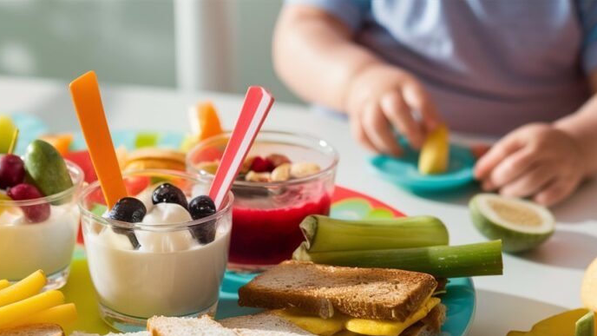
[INFO] the clear drinking glass located at 156,255 - width (inches): 3
[INFO] range the yellow mango stick located at 39,318 to the whole wheat sandwich located at 351,307 (inches): 6
